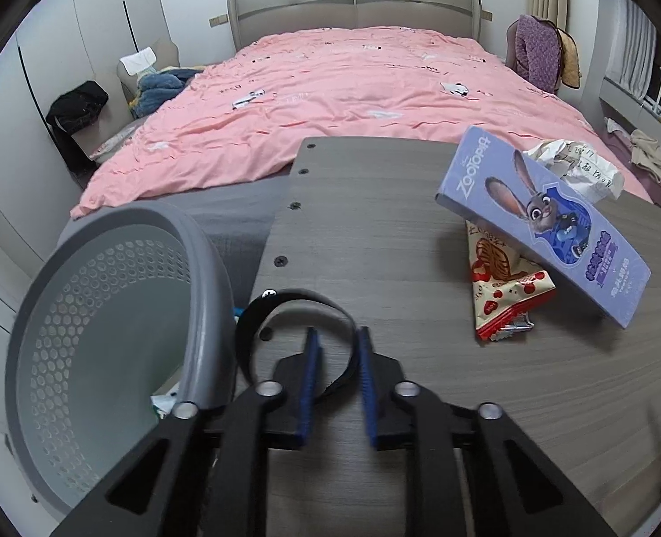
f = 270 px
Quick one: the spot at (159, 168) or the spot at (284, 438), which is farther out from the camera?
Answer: spot at (159, 168)
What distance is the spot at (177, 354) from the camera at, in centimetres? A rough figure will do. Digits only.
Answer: 32
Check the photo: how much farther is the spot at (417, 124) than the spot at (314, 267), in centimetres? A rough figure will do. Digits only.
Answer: 28
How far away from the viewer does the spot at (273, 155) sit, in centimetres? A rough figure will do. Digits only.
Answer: 42
